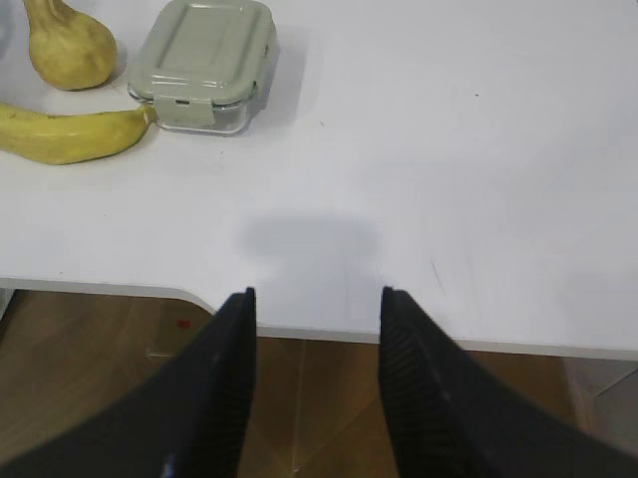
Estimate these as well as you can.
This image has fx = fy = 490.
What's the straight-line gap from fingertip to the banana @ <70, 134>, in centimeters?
33.0 cm
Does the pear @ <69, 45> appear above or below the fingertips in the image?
above
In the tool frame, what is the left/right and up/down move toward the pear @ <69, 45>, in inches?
7.8 in to the left, 1.4 in up
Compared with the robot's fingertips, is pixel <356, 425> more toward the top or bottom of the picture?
bottom
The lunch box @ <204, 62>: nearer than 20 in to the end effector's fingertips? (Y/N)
Y
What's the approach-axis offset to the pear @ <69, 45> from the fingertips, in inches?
13.3 in
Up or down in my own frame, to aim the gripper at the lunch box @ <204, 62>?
up
